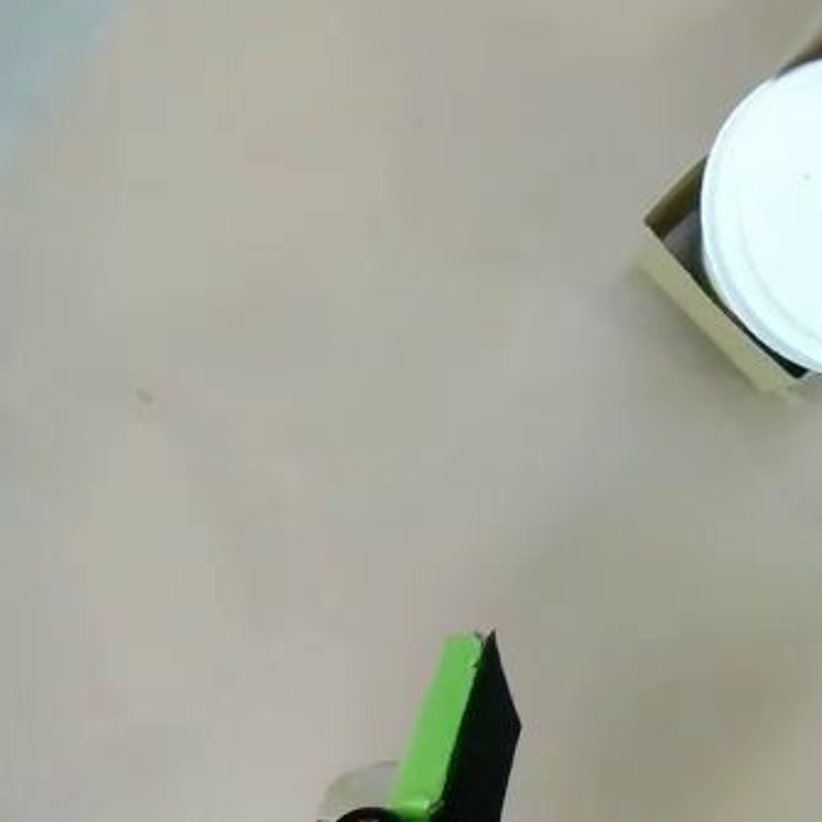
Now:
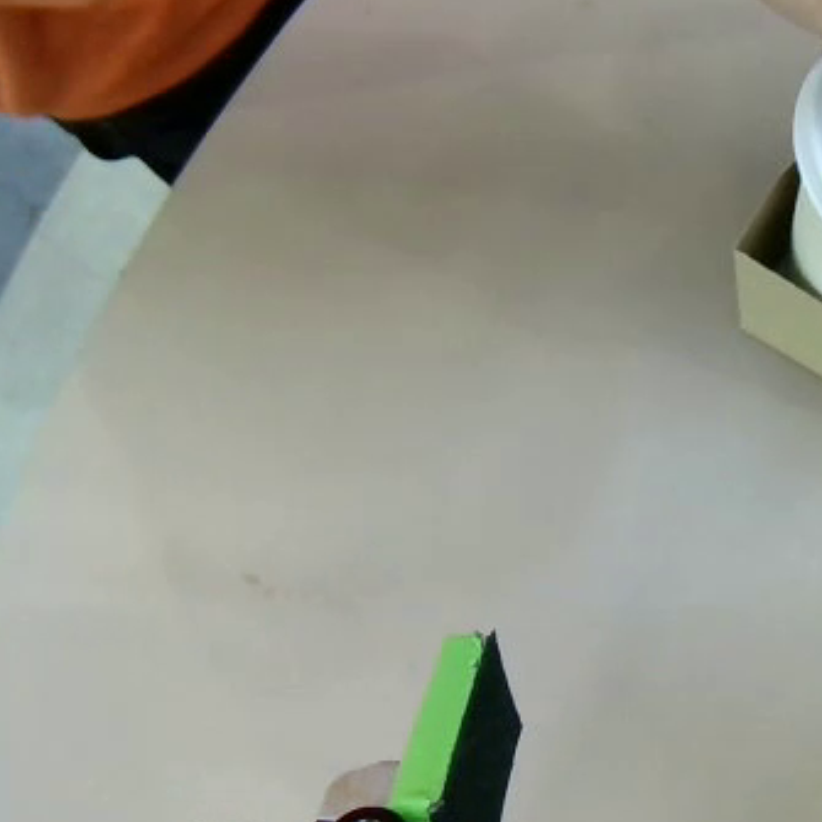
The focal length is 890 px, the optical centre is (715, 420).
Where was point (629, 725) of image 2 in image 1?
[471, 610]
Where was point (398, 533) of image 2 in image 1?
[288, 385]
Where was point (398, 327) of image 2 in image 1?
[325, 179]
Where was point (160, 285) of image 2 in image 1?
[104, 88]
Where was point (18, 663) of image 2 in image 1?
out of view
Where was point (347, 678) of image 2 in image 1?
[218, 514]
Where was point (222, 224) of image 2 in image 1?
[174, 36]
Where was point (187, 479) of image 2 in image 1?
[98, 291]
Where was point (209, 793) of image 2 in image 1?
[77, 599]
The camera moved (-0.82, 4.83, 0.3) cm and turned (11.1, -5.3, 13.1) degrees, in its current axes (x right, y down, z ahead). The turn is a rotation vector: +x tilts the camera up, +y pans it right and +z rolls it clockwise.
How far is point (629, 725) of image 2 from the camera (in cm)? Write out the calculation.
Same point in image 1: (471, 610)
Lens distortion: too large to triangulate
Estimated depth ≈ 37.1 cm
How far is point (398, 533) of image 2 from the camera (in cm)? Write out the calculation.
Same point in image 1: (288, 385)
Lens distortion: too large to triangulate
Estimated depth ≈ 39.1 cm
